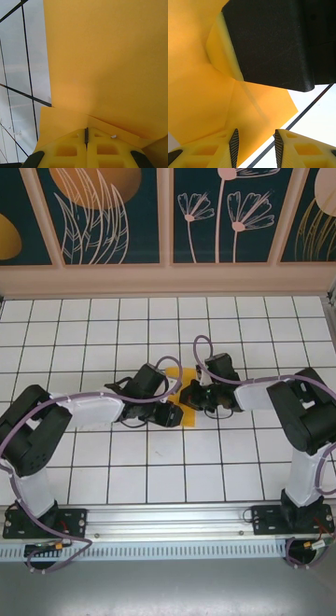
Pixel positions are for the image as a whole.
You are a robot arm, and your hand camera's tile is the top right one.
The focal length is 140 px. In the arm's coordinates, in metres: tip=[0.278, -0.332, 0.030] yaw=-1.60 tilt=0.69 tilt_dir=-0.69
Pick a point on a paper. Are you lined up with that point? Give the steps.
Paper: pixel (185, 104)
Where the gripper would land if lowered straight down: (244, 128)
Offset right in the picture ≈ -0.045 m
Offset up in the picture ≈ 0.021 m
Picture right, in the arm's axes = (cos(yaw), sin(yaw)) = (cos(-1.60), sin(-1.60)) = (-0.029, -1.000)
Picture up, in the arm's axes = (-sin(yaw), cos(yaw)) = (1.000, -0.029)
Move = offset right * picture right + offset up * picture up = -0.045 * (-0.029, -1.000) + 0.021 * (1.000, -0.029) = (0.022, 0.044) m
Goal = tip + move = (0.278, -0.332) + (0.022, 0.044) = (0.300, -0.288) m
Length of the move = sqrt(0.022^2 + 0.044^2) = 0.049 m
Lined up (within 0.02 m)? 0.049 >= 0.02, so no
